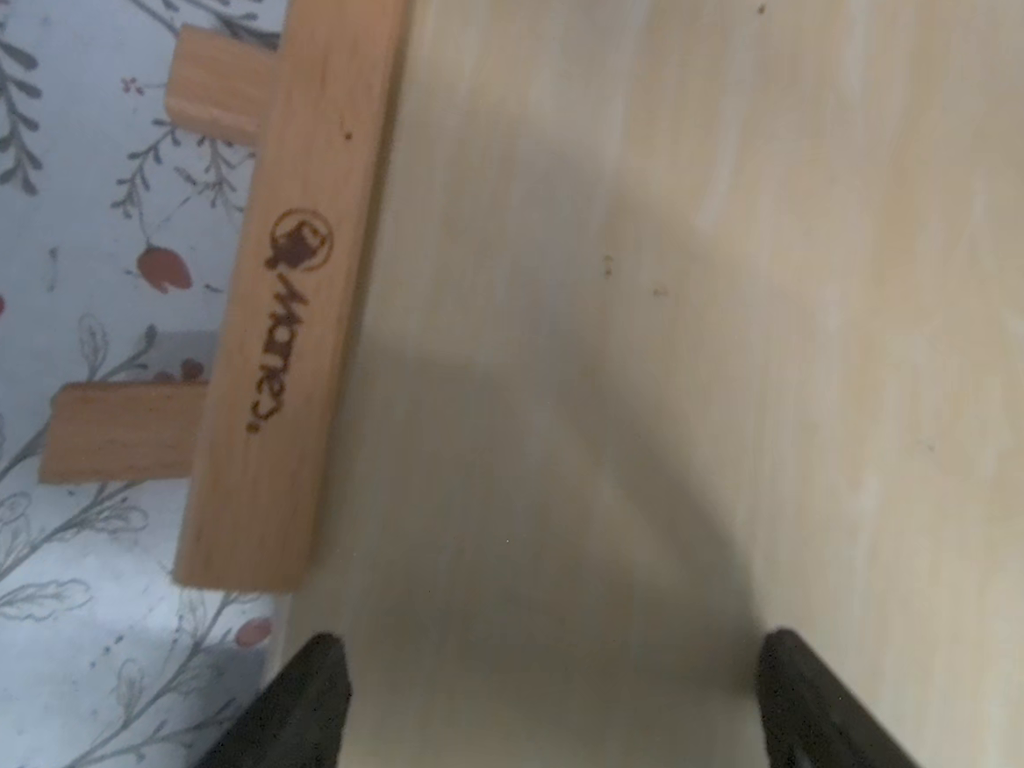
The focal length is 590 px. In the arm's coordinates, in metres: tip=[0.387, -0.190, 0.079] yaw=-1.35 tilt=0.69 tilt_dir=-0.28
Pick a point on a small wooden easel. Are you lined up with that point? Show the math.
Small wooden easel: pixel (236, 432)
Where the gripper would land if lowered straight down: (535, 645)
Offset right in the image ≈ -0.049 m
Offset up in the image ≈ 0.034 m
Image right, in the arm's axes = (cos(yaw), sin(yaw)) = (cos(-1.35), sin(-1.35)) = (0.219, -0.976)
Image up, in the arm's axes = (-sin(yaw), cos(yaw)) = (0.976, 0.219)
Move = offset right × image right + offset up × image up = -0.049 × (0.219, -0.976) + 0.034 × (0.976, 0.219) = (0.022, 0.055) m
Goal = tip + move = (0.387, -0.190) + (0.022, 0.055) = (0.409, -0.135) m
Length of the move = √(0.022² + 0.055²) = 0.059 m
Lined up (within 0.02 m)? 0.059 ≥ 0.02, so no
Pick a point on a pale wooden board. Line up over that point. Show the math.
Pale wooden board: pixel (874, 326)
Where the gripper would land if lowered straight down: (535, 645)
Offset right in the image ≈ 0.058 m
Offset up in the image ≈ 0.052 m
Image right, in the arm's axes = (cos(yaw), sin(yaw)) = (cos(-1.35), sin(-1.35)) = (0.219, -0.976)
Image up, in the arm's axes = (-sin(yaw), cos(yaw)) = (0.976, 0.219)
Move = offset right × image right + offset up × image up = 0.058 × (0.219, -0.976) + 0.052 × (0.976, 0.219) = (0.063, -0.045) m
Goal = tip + move = (0.387, -0.190) + (0.063, -0.045) = (0.450, -0.235) m
Length of the move = √(0.063² + (-0.045)²) = 0.077 m
Lined up before moving (within 0.02 m)? 0.077 ≥ 0.02, so no
